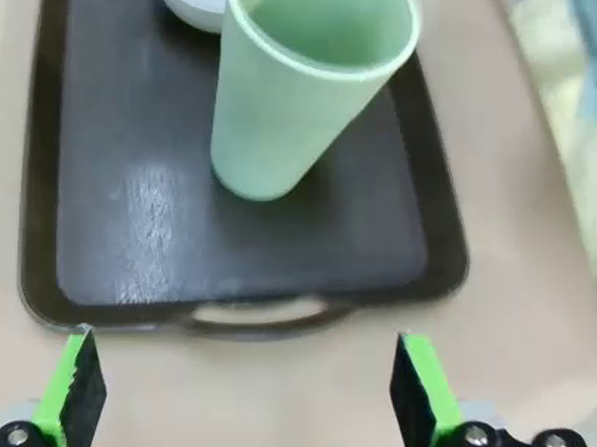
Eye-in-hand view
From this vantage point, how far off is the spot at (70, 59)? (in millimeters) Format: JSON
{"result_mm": 353}
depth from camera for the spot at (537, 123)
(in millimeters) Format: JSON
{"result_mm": 453}
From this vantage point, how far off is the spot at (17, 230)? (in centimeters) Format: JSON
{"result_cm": 31.1}
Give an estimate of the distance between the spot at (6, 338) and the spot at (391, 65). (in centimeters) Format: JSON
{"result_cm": 26.7}
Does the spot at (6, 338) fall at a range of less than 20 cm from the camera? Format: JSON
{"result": false}
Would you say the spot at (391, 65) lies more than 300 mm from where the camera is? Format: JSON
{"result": false}
